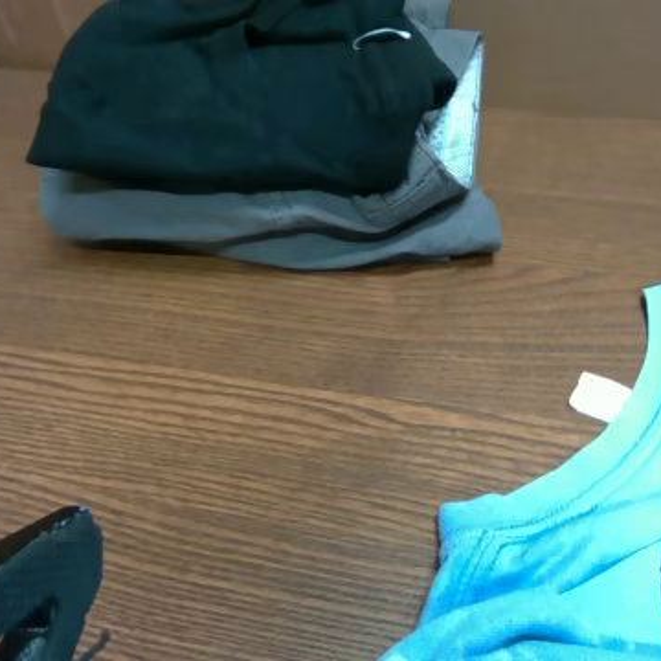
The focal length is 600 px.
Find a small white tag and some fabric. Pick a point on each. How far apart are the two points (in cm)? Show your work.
Small white tag: pixel (599, 395), depth ≈ 28.2 cm
Fabric: pixel (215, 98), depth ≈ 32.3 cm
Difference in the image plane ≈ 25.0 cm
Depth difference = 32.3 − 28.2 = 4.1 cm
Total distance = √(difference in the image plane² + depth difference²) = √(25.0² + 4.1²) = 25.3 cm
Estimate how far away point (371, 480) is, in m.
0.246
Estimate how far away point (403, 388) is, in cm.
28.5
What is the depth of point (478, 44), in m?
0.443
